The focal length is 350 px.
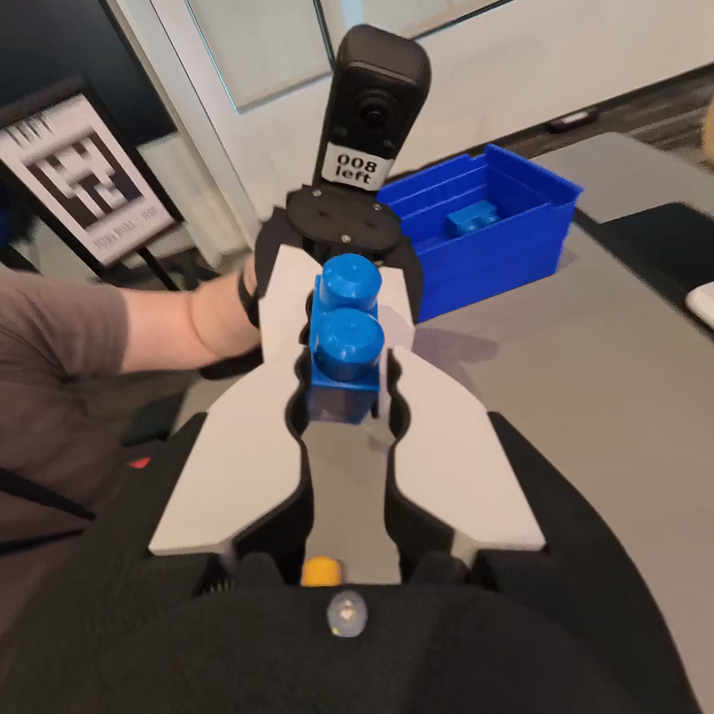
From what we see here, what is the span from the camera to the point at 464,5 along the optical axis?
7.261ft

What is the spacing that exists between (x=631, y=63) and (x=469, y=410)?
3.48 metres

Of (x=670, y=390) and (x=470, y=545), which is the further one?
(x=670, y=390)

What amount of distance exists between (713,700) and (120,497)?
30.2 cm

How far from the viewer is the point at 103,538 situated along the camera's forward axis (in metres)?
0.06

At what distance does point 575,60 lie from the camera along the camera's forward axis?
2.37m

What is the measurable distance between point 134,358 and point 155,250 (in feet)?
9.64

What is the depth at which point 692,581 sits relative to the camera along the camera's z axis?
8.45 inches

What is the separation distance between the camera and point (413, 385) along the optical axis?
0.10m

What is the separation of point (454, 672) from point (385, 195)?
0.56m

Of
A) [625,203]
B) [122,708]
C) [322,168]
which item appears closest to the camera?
[122,708]

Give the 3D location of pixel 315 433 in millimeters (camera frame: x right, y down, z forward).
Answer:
(-46, 84, 377)

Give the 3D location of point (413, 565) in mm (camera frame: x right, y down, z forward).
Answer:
(42, 155, 256)

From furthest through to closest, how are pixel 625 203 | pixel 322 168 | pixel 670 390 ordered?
pixel 625 203 > pixel 670 390 > pixel 322 168

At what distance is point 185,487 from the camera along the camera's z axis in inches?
2.83

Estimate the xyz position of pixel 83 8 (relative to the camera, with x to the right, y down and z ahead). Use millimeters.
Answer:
(-758, -959, 994)

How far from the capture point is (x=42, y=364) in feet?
1.16

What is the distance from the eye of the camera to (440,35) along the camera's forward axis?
2.24 m

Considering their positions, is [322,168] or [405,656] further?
[322,168]

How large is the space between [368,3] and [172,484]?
2.99 meters

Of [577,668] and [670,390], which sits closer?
[577,668]

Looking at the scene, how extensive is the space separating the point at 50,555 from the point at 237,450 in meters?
0.39

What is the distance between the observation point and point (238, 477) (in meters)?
0.07
